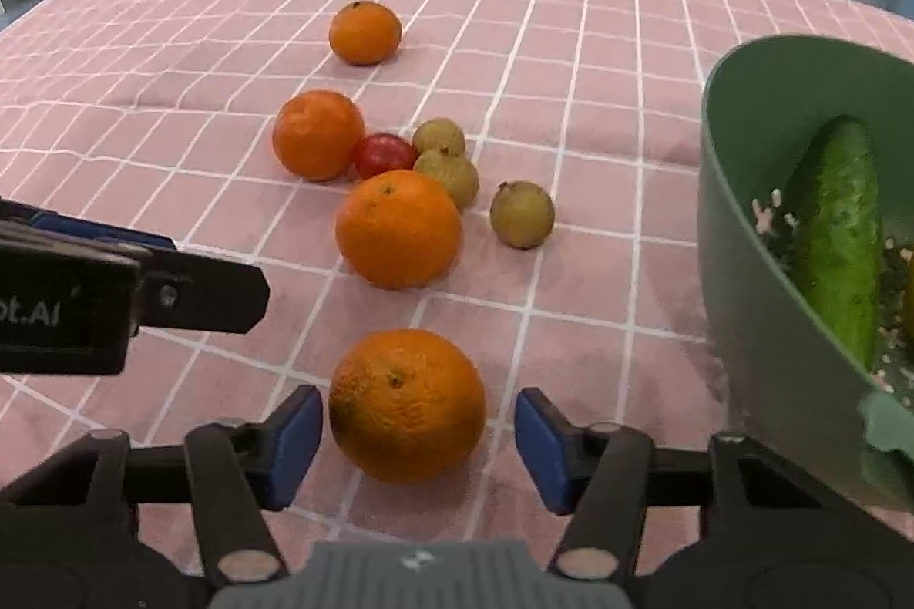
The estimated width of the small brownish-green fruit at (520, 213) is 1.0 inches.
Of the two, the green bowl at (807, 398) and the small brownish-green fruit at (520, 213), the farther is the small brownish-green fruit.
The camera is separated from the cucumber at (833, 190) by 6.8 inches.
